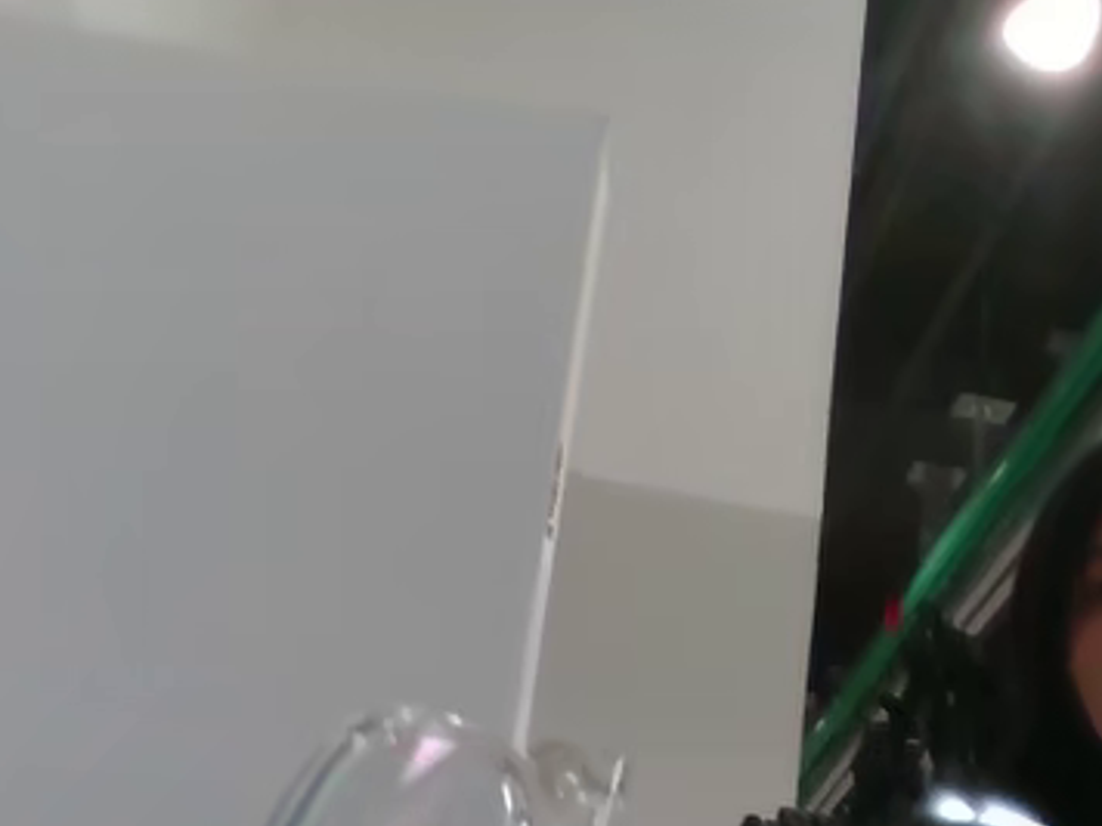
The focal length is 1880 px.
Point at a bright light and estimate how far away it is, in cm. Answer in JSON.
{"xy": [1054, 26], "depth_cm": 365.1}
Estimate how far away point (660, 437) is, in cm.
212.2
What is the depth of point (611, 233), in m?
2.225
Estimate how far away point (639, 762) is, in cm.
195.8
